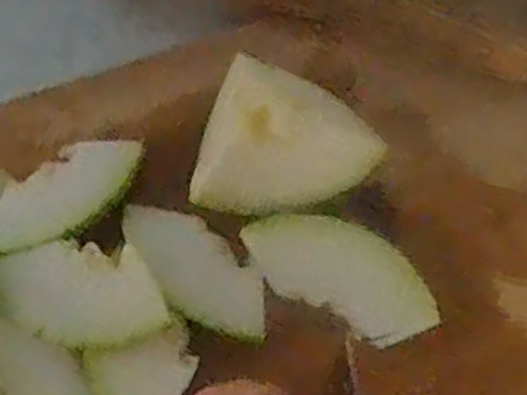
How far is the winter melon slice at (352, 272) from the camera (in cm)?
50.6
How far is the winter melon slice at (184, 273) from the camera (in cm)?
50.8
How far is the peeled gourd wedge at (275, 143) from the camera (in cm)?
52.3
